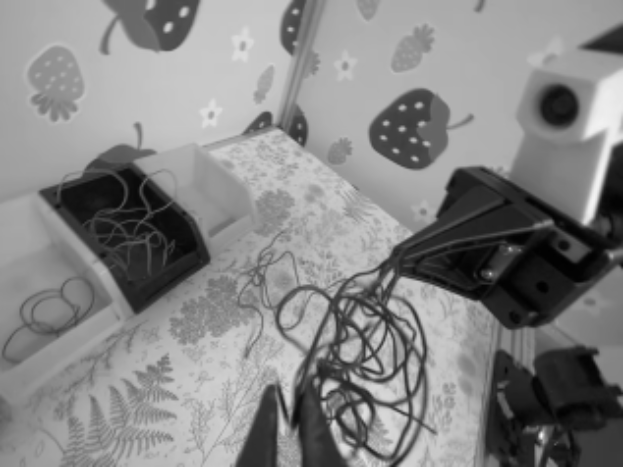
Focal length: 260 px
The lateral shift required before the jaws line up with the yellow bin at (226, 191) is 11.3 centimetres left.
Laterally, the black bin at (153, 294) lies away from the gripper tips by 17.5 centimetres left.
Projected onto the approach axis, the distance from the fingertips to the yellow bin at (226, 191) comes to 41.8 centimetres.
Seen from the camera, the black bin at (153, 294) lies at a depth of 34.3 centimetres.
